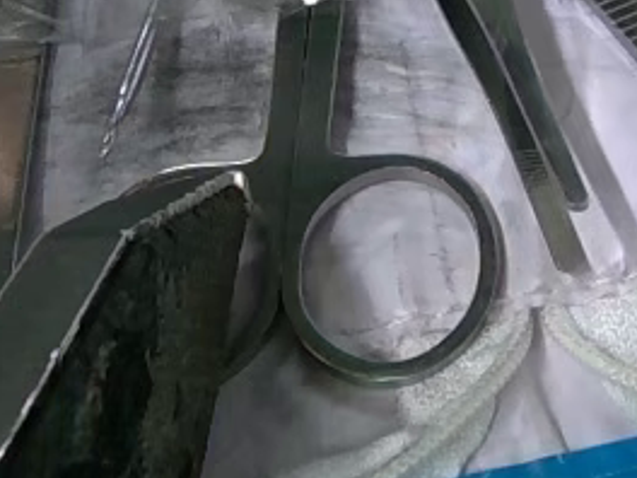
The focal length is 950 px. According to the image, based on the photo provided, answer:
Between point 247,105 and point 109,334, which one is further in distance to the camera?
point 247,105

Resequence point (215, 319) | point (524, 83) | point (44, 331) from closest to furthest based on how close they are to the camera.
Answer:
point (44, 331), point (215, 319), point (524, 83)

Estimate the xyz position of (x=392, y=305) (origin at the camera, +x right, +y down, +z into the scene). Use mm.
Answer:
(8, 7, 99)

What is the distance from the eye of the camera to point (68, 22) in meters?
0.127

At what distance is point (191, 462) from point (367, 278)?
2.9 cm

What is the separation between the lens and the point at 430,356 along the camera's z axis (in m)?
0.093

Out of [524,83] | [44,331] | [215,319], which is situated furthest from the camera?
[524,83]

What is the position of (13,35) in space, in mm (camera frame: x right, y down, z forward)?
(-38, -26, 127)

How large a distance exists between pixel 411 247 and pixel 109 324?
0.136 ft

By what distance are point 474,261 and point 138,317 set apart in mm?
38

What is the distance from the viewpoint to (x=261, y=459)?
9.2cm

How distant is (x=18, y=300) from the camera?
2.81 inches

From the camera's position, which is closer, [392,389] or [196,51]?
[392,389]

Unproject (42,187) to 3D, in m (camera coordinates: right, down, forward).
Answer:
(-0.030, -0.006, 0.113)

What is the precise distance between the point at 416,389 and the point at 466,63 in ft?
0.140

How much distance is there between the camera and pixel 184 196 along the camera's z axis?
9.4cm

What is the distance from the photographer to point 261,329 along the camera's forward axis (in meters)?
0.098

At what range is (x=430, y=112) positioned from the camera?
0.376ft

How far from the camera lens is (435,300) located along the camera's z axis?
99 mm

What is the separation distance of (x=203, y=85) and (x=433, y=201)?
32 millimetres

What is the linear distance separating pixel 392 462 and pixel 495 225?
27 mm

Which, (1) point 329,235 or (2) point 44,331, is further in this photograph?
(1) point 329,235

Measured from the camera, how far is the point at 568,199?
0.103 m
